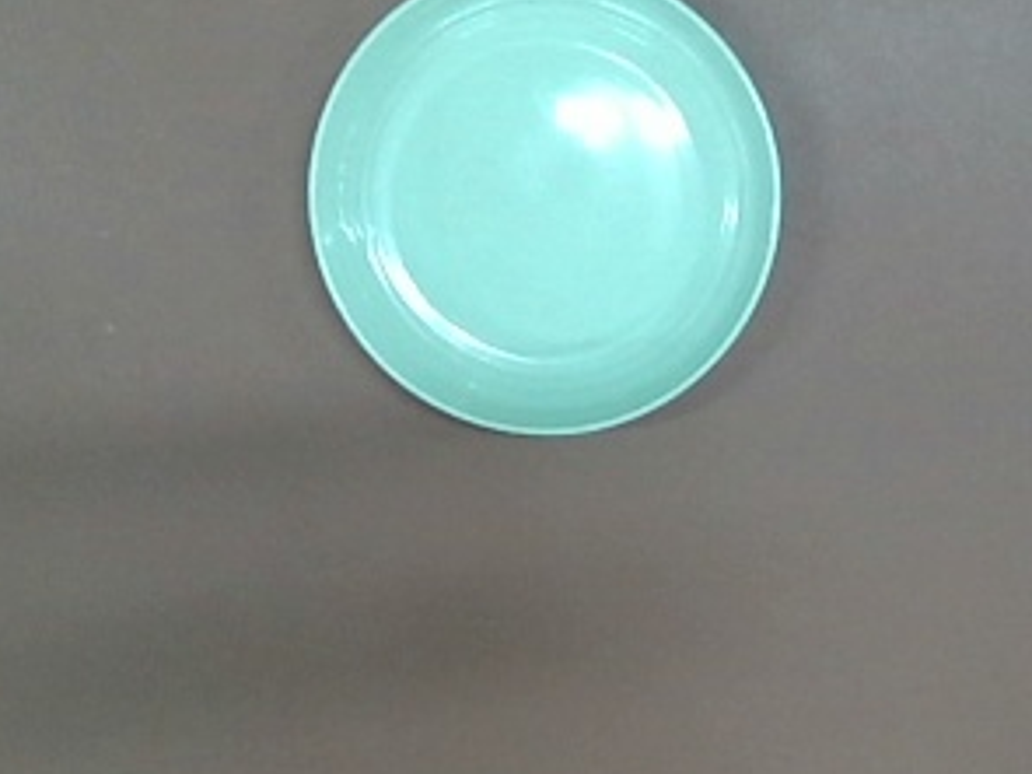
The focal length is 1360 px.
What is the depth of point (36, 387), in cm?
60.6
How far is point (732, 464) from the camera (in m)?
0.611
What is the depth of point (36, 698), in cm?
63.1
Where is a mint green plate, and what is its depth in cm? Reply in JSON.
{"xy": [543, 194], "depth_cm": 58.9}
